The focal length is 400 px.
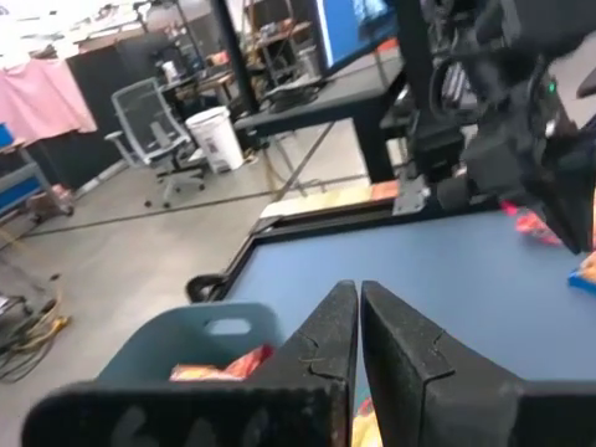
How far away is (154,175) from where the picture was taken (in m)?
5.213

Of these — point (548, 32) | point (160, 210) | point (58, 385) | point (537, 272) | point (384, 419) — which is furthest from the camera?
point (160, 210)

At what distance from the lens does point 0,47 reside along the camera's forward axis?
512.0 cm

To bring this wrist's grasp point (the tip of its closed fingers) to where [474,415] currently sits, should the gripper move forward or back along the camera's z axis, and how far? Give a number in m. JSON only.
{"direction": "back", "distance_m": 0.067}

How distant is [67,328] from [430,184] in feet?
8.786

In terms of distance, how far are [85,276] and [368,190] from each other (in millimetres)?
3037

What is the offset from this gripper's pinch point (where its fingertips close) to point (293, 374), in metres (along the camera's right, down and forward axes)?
(-0.017, 0.002, -0.049)

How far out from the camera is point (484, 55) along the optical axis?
298 mm

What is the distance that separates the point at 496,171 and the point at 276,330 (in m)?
0.253

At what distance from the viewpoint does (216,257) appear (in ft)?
8.983

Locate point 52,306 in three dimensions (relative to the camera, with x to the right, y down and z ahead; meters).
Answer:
(-1.722, 0.583, 2.911)

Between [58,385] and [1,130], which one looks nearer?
[58,385]

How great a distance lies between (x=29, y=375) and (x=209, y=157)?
257.1 centimetres

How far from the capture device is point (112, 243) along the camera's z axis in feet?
12.033

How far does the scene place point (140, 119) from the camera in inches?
145.15

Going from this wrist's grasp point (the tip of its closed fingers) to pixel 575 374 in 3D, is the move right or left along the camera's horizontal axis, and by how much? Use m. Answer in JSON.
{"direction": "right", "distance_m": 0.242}

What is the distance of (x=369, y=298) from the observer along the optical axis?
0.299ft

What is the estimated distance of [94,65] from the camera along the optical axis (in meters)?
4.982

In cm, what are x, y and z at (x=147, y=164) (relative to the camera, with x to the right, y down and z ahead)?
(-135.3, -53.1, 370.7)

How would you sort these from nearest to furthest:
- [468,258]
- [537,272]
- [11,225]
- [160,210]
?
[537,272] → [468,258] → [160,210] → [11,225]

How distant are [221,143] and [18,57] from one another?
10.393 ft

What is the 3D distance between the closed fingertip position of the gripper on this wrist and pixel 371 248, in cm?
55.2

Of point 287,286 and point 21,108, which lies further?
point 21,108

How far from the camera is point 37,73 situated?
525.1cm

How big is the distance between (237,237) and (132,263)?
0.897m

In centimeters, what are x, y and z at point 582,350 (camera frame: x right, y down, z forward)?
(27.7, 12.4, 37.1)

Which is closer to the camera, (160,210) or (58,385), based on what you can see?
(58,385)
